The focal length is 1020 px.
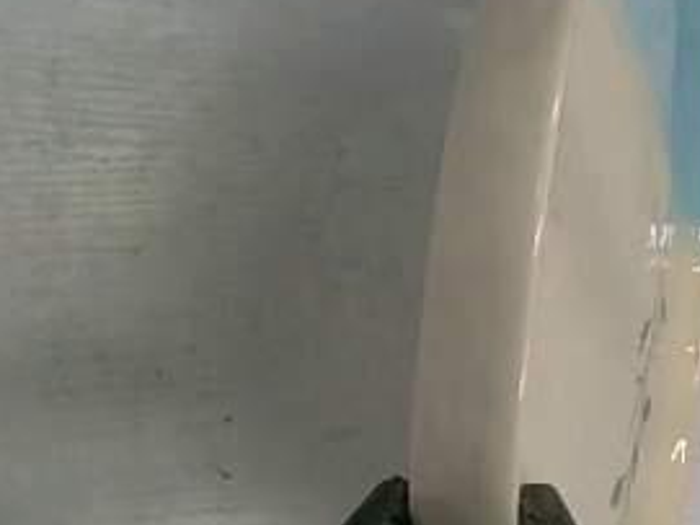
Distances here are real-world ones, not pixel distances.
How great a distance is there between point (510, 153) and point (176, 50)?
0.658 ft

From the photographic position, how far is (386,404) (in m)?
0.31

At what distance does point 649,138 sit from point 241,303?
0.437 feet

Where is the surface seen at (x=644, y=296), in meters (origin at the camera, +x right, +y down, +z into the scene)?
(0.067, 0.007, 0.227)

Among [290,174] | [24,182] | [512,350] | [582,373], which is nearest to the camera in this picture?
[512,350]

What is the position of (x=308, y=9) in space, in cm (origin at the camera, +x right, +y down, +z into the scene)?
(-1.1, -7.2, 31.0)

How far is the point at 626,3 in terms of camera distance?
191mm

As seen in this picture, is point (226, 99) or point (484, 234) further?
point (226, 99)

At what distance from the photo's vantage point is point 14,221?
0.938 ft

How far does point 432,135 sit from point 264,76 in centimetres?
5.3

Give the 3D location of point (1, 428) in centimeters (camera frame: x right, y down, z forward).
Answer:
(-9.2, 4.5, 28.3)

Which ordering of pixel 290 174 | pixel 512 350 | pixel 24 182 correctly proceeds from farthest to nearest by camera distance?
pixel 290 174, pixel 24 182, pixel 512 350

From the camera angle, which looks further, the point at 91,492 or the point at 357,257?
the point at 357,257

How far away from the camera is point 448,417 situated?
0.375ft

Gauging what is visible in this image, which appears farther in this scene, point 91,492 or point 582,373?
point 91,492

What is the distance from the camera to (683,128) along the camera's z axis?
0.787 ft

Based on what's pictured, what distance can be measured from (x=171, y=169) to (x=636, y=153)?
14.0 cm

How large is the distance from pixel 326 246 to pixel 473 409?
19.8 centimetres

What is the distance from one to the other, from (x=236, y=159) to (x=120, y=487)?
0.10m

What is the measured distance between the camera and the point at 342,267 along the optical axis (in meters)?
0.31

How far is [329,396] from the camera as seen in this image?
1.011ft

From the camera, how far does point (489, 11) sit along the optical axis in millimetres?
121

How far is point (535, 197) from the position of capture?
0.11m
